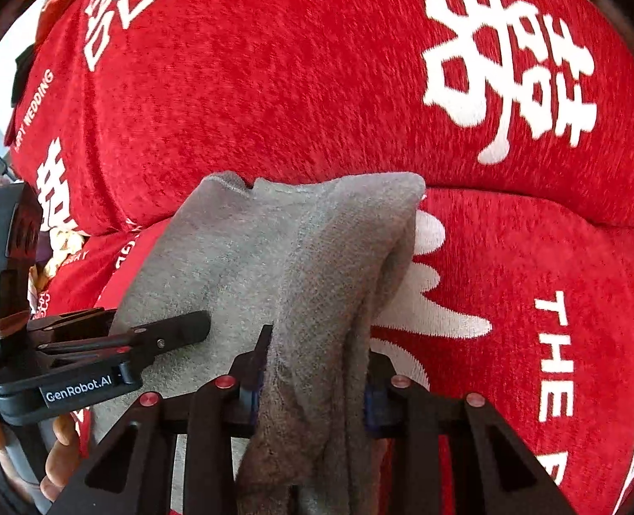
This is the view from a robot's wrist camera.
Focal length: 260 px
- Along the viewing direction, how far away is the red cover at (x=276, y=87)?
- 17.8 cm.
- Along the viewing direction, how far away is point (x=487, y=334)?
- 14.3 cm.
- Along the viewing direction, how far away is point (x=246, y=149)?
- 22.9 cm.
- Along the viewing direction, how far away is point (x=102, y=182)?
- 32.1 cm.
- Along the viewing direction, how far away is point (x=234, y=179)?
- 24.6 cm.
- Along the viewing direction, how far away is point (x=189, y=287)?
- 14.8 cm.
